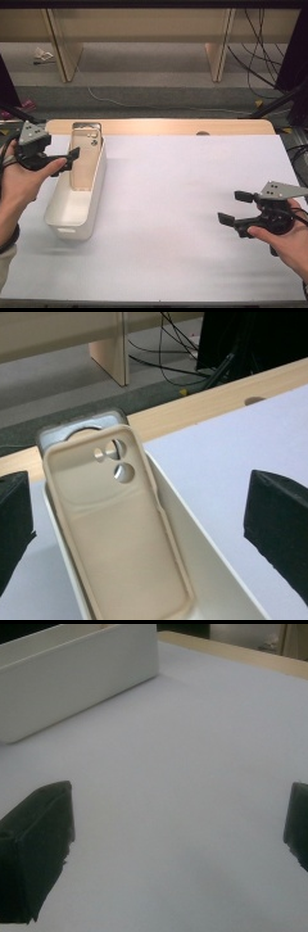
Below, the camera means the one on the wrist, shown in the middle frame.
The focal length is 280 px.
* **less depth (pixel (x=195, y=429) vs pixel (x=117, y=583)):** pixel (x=117, y=583)
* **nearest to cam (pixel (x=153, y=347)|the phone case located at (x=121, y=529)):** the phone case located at (x=121, y=529)
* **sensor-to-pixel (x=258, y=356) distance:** 148.2 centimetres
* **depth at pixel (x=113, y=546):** 22.2 centimetres
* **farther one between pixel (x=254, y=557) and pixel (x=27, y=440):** pixel (x=27, y=440)
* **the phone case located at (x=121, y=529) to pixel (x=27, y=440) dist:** 138.8 centimetres
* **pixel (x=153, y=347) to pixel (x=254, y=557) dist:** 223.2 centimetres
